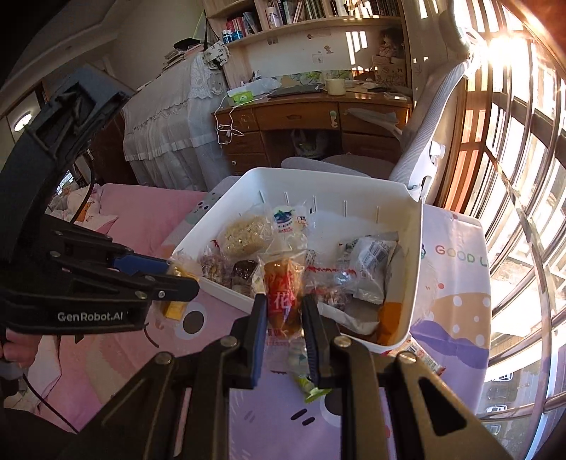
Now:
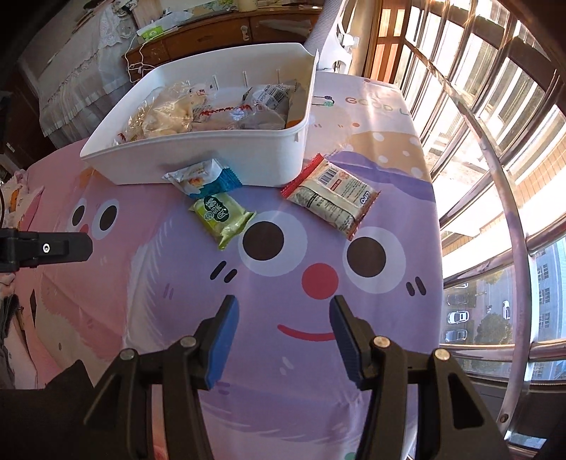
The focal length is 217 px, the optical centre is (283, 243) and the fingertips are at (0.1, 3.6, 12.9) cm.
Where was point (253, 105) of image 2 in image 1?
[358, 271]
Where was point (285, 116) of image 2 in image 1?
[382, 284]
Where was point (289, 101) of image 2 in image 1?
[387, 261]
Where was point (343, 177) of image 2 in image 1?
[420, 355]
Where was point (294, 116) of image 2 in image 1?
[394, 296]
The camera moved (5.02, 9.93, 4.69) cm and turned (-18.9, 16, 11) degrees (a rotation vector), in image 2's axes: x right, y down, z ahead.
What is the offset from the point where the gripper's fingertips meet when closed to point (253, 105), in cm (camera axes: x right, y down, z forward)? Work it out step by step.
In image 1: (358, 271)
Lens distortion: too large to triangulate
Depth by eye ≈ 21.7 cm
Right of the camera ≈ -3.6 cm
Down from the camera ≈ -16.3 cm
Offset = (right, down, depth) - fingertips = (-3.6, -16.3, 21.7) - (0.1, 3.6, 12.9) = (-3.7, -19.9, 8.8) cm
Between the fingers? no
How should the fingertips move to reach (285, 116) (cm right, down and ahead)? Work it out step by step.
In image 1: (382, 284)
Lens distortion: too large to triangulate
Depth by eye ≈ 22.5 cm
Right of the camera ≈ 0.2 cm
Down from the camera ≈ -15.0 cm
Offset = (right, down, depth) - fingertips = (0.2, -15.0, 22.5) - (0.1, 3.6, 12.9) = (0.1, -18.6, 9.6) cm
Between the fingers? no
